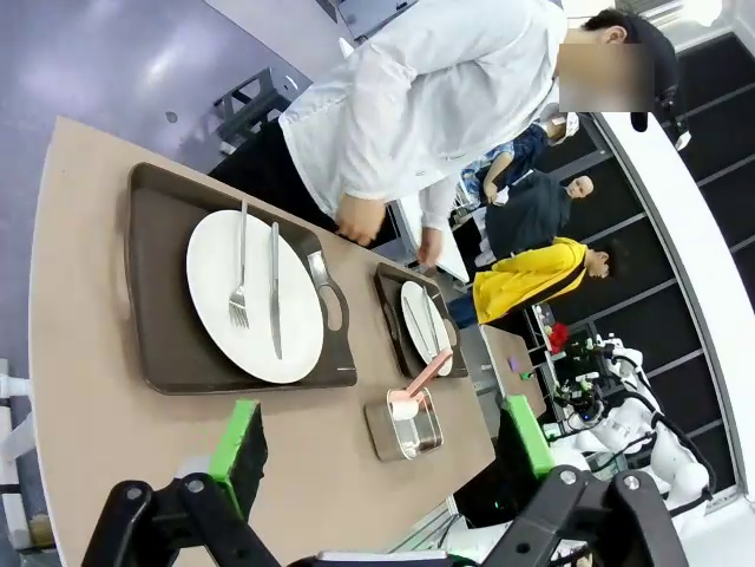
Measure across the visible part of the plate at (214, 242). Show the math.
Physical span ≈ 25.1 cm
Edge pixels: (213, 214), (296, 381)
Span in the image = √((296 − 213)² + (381 − 214)²) = 186 px
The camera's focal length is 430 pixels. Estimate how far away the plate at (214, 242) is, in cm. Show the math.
Distance from the camera = focal length × physical span / span in the image = 430 × 25.1 / 186 = 58.0 cm
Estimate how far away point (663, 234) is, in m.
3.218
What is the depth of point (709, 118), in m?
2.951
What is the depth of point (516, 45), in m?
0.627
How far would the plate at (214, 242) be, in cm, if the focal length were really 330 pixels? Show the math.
Distance from the camera = focal length × physical span / span in the image = 330 × 25.1 / 186 = 44.5 cm
